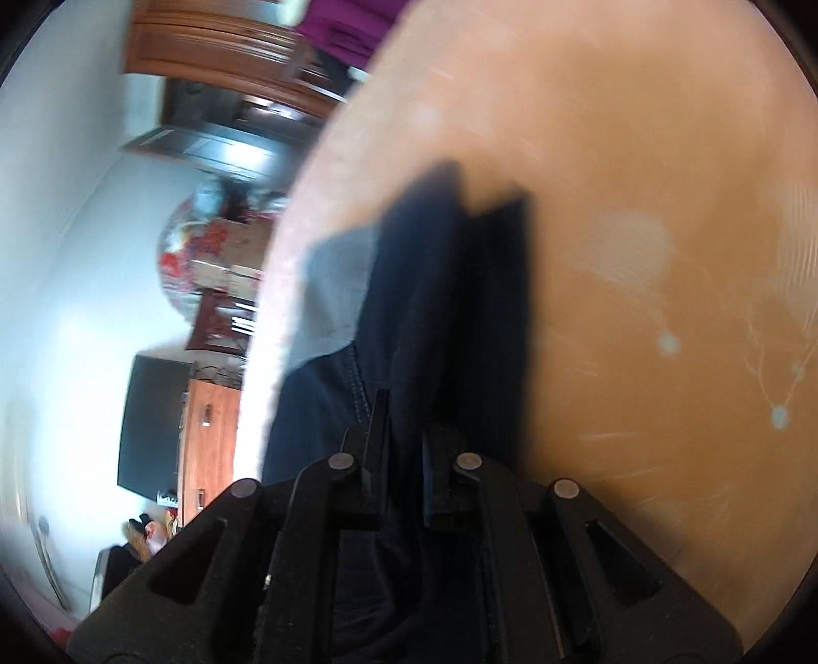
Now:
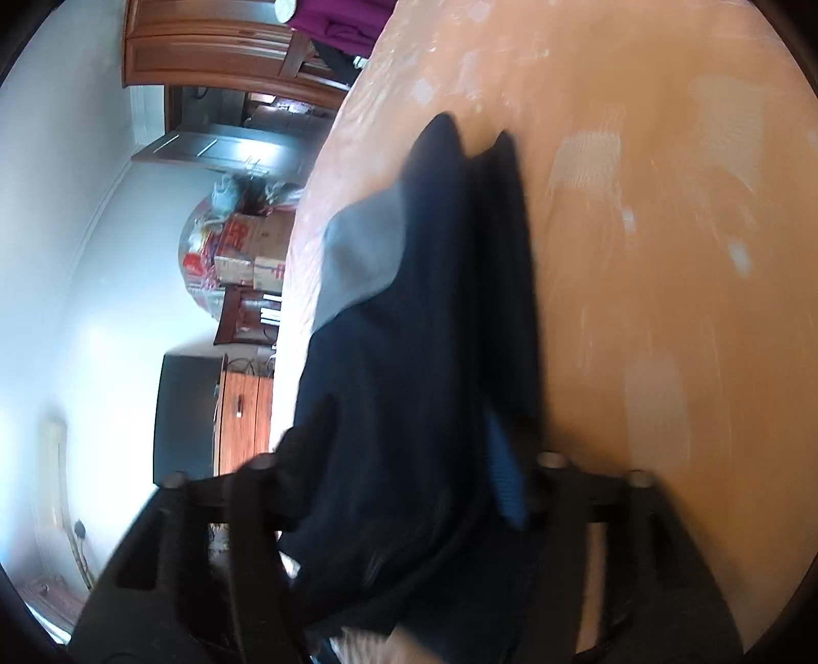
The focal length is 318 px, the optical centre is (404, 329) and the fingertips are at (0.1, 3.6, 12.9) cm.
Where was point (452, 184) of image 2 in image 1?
[438, 239]
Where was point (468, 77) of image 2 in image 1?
[479, 108]
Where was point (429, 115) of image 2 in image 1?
[427, 146]
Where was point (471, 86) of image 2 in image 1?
[482, 120]
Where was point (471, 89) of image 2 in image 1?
[481, 124]
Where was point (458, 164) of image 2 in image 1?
[450, 214]
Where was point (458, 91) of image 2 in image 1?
[465, 122]
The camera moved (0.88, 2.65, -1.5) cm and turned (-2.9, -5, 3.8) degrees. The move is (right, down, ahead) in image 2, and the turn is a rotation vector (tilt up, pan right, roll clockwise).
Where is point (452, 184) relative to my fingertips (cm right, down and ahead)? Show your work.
Same point in image 1: (438, 239)
Lens distortion: too large to triangulate
Depth ≈ 15.4 cm
Right of the camera ≈ 2.5 cm
Down from the camera ≈ -7.7 cm
Offset = (right, down, depth) - fingertips = (2.5, -7.7, 15.4) - (0.1, 3.6, 12.9) = (2.4, -11.3, 2.5) cm
Would the fingertips close on that exact spot? no
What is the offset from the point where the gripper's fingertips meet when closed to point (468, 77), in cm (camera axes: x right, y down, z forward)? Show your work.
Same point in image 1: (479, 108)
Lens distortion: too large to triangulate
Depth ≈ 18.5 cm
Right of the camera ≈ 5.0 cm
Down from the camera ≈ -19.6 cm
Offset = (right, down, depth) - fingertips = (5.0, -19.6, 18.5) - (0.1, 3.6, 12.9) = (4.9, -23.2, 5.6) cm
Would the fingertips close on that exact spot? no
